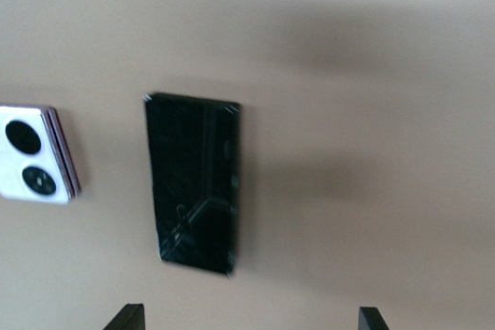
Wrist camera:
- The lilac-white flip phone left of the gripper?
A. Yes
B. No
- A
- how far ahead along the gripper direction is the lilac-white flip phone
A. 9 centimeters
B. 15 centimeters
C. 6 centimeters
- B
